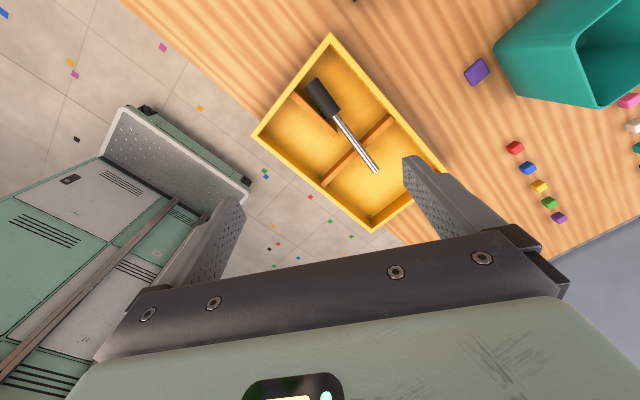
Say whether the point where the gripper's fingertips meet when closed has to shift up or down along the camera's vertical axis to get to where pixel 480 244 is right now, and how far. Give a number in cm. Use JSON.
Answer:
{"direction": "down", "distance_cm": 1.8}

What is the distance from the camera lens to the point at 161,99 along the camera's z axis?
0.976m

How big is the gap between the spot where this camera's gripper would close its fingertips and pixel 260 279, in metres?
0.093

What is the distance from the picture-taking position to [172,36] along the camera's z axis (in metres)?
0.281

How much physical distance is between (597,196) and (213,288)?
0.640 meters

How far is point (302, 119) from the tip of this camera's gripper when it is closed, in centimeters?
20.8

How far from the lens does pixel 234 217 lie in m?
0.146

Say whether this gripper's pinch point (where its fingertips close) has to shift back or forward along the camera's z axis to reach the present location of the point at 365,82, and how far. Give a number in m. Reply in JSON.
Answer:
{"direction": "forward", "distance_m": 0.127}

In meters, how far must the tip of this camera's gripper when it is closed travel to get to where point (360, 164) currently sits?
0.228

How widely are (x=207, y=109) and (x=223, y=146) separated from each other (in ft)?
0.562

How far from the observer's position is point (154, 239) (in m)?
0.856

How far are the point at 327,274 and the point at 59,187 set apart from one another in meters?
1.106

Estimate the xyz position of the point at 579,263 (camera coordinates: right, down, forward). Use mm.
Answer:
(1635, 400, 1422)

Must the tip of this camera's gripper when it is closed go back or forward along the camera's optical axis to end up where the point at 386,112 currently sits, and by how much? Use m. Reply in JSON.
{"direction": "forward", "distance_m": 0.171}

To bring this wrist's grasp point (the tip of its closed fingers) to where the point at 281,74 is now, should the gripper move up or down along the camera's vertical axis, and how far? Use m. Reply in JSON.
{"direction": "up", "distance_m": 0.162}

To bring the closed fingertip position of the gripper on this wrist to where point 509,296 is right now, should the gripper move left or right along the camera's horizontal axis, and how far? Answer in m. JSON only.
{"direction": "right", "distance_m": 0.040}

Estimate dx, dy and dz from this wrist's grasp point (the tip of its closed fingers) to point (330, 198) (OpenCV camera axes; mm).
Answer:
(18, 4, 214)

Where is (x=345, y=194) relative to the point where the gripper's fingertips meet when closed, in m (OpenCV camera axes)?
(0.045, -0.003, 0.242)

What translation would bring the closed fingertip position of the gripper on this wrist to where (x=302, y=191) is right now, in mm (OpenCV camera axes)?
(-94, -39, 1072)

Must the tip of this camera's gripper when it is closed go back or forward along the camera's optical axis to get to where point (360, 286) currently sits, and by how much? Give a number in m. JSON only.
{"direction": "back", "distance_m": 0.096}
